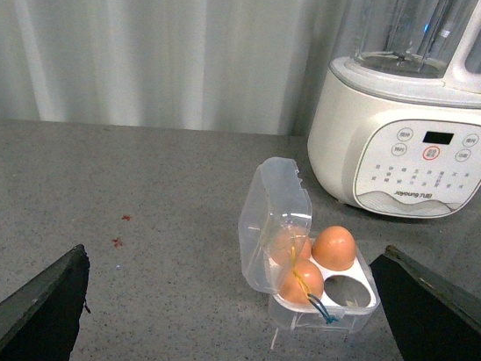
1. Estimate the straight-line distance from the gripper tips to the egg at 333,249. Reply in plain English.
Close to 275 mm.
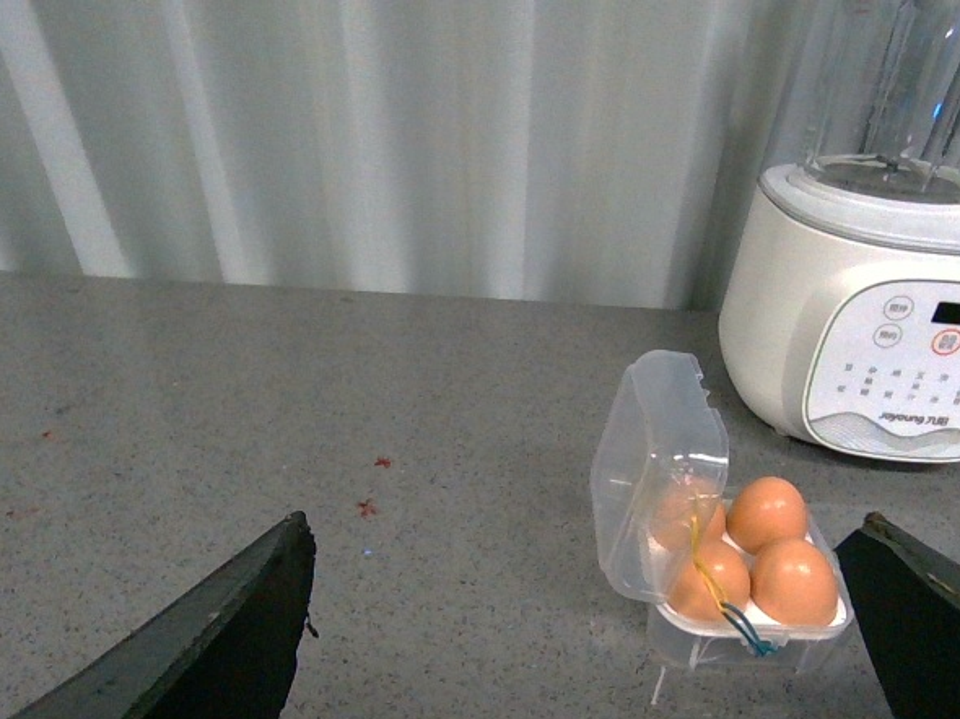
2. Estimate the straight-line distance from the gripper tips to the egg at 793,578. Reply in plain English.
Close to 247 mm.
